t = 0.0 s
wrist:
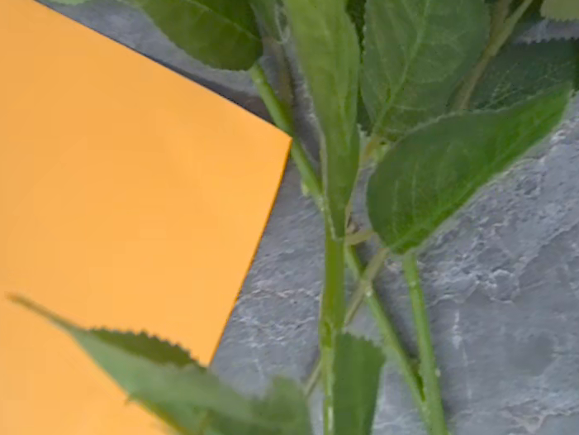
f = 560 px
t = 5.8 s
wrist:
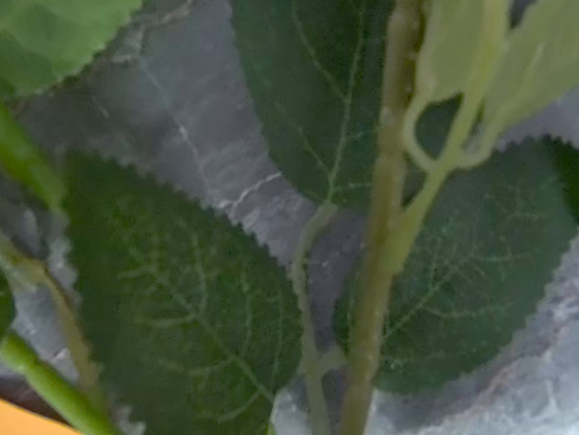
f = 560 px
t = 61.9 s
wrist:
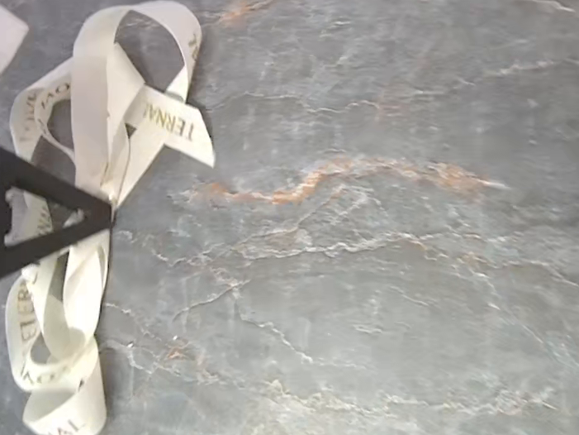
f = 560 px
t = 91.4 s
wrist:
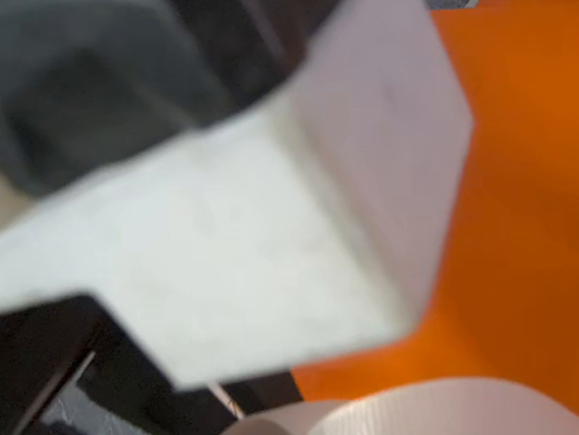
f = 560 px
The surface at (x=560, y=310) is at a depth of 164 millimeters.
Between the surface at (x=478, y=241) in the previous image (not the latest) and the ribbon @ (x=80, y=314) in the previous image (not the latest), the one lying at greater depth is the ribbon @ (x=80, y=314) in the previous image (not the latest).
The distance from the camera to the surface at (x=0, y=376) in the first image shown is 232 millimeters.
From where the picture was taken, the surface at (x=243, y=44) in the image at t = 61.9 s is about 323 millimeters away.
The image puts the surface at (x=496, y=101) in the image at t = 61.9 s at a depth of 245 millimeters.
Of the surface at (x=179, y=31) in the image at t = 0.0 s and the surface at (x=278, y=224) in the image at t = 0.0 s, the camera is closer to the surface at (x=179, y=31) in the image at t = 0.0 s.
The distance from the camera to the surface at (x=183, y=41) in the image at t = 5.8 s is 100 millimeters.
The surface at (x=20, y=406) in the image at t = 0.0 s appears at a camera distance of 231 millimeters.
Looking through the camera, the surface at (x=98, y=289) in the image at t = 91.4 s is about 47 millimeters away.
